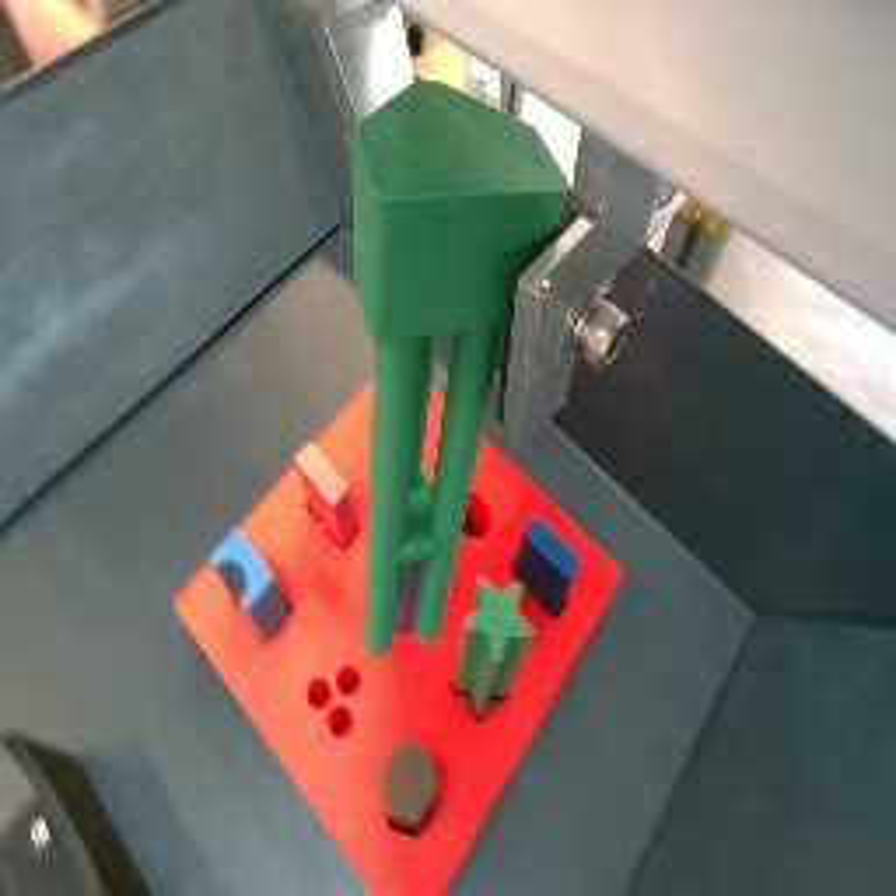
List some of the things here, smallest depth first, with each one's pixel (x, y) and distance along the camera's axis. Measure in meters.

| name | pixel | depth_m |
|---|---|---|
| green star block | [498, 635] | 0.278 |
| brown hexagonal block | [411, 782] | 0.296 |
| dark blue block | [243, 568] | 0.349 |
| dark blue block | [544, 561] | 0.354 |
| red board | [330, 708] | 0.358 |
| pink block | [327, 495] | 0.362 |

